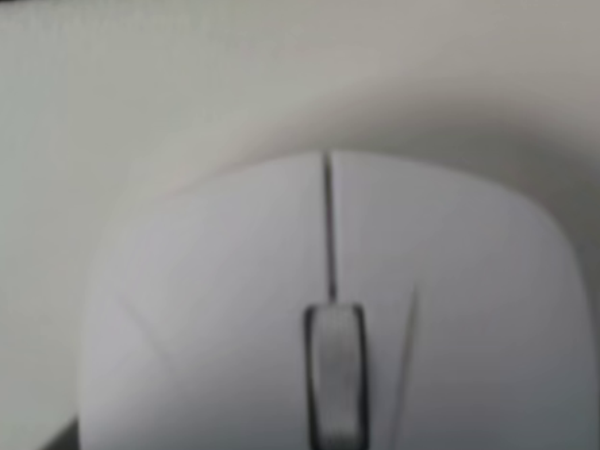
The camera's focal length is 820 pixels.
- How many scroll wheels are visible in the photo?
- There is one scroll wheel.
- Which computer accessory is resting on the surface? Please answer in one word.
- Mouse
- How far is the mouse located at (341, 364) from me, looking through this camera?
- 8.7 cm
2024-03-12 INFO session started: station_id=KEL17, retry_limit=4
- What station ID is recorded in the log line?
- KEL17
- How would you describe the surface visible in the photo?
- A plain, pale surface
